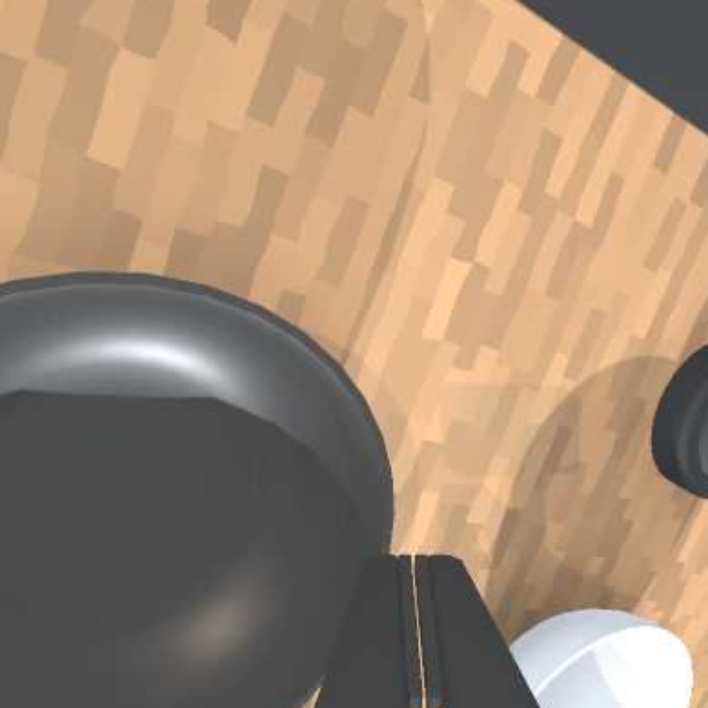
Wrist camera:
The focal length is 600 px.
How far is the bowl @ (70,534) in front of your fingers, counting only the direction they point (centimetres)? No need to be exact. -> 7 centimetres in the pointing direction.
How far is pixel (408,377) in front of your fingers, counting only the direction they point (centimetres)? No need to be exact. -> 13 centimetres in the pointing direction.
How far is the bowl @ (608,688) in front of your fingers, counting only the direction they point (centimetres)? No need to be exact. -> 13 centimetres in the pointing direction.
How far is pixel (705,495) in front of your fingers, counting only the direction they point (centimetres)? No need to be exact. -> 17 centimetres in the pointing direction.
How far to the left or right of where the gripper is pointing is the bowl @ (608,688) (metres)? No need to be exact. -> 0.13 metres right, approximately.
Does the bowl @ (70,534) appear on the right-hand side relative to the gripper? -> no
